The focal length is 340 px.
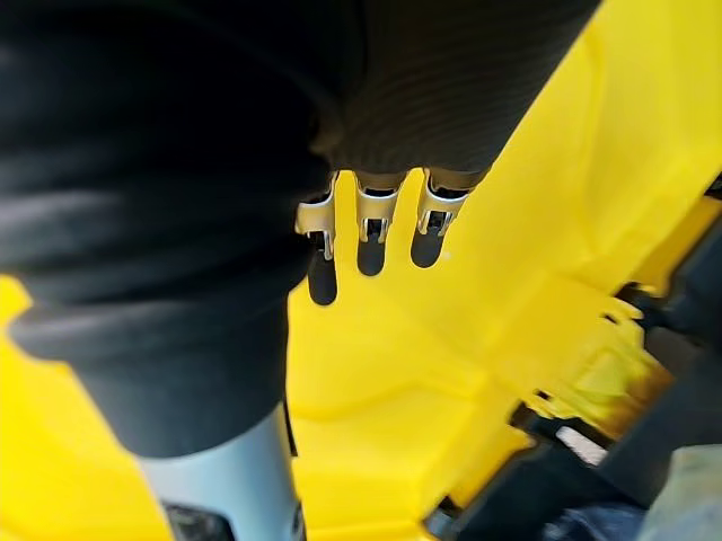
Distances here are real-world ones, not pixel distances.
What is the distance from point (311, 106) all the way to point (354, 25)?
0.043ft

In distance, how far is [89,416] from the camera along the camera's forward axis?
0.707 ft

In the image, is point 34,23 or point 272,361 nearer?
point 34,23

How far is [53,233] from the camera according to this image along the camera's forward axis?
4.8cm

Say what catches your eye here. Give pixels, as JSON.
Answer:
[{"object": "yellow underside", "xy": [474, 338]}]

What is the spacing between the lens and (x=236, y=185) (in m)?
0.053

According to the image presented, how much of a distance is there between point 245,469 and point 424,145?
8.0 cm

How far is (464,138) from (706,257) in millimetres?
298

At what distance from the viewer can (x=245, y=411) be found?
0.070 metres

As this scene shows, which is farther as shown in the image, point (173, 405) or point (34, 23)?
point (173, 405)

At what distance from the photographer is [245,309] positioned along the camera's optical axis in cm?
6.2

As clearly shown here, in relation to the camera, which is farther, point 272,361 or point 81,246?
point 272,361

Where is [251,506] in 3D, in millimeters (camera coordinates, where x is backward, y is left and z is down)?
(-73, 21, 48)

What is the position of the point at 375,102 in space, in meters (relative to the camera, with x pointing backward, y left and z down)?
(-0.064, -0.005, -0.034)

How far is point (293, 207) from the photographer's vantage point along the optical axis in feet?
0.213

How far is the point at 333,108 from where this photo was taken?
61mm

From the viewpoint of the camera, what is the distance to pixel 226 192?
0.053 metres
